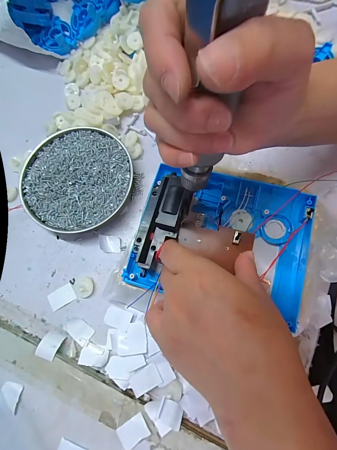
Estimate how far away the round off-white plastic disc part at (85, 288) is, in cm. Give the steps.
Opposite edges: (84, 276), (84, 298)
Actual size ≈ 2.6 cm
Size in pixels = 298 - 276 = 22 px
Focal length ≈ 240 px
Distance = focal length · actual size / size in pixels = 240 · 2.6 / 22 = 28.4 cm
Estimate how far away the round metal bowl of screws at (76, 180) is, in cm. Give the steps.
Opposite edges: (19, 180), (132, 180)
Actual size ≈ 14.0 cm
Size in pixels = 132 - 19 = 113 px
Distance = focal length · actual size / size in pixels = 240 · 14.0 / 113 = 29.7 cm
